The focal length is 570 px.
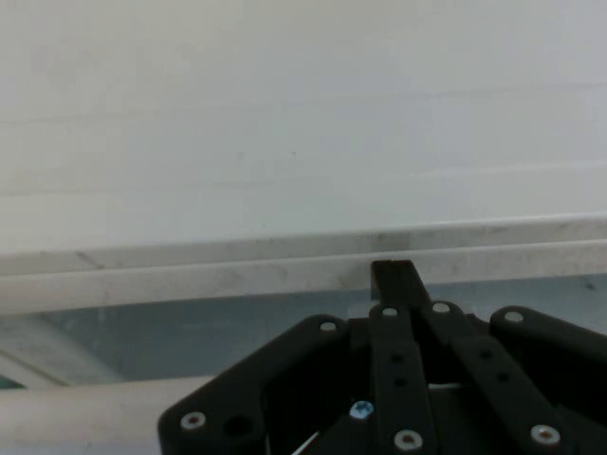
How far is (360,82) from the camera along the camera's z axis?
21.0cm

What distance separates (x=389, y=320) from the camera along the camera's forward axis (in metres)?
0.144

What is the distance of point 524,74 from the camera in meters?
0.206

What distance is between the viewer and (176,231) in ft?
0.593

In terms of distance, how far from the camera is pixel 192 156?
19.4cm

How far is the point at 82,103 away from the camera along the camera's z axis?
0.698 feet

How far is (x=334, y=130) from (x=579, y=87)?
3.38 inches

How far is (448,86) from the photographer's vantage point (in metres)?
0.205

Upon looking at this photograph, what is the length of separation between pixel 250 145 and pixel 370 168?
4.2cm

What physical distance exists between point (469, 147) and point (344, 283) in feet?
0.205

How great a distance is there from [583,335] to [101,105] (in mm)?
173

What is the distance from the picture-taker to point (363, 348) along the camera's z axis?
142 mm

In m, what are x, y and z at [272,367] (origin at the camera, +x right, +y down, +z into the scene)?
(-0.007, 0.030, 0.124)

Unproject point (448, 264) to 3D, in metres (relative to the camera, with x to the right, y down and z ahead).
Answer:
(0.049, 0.013, 0.195)
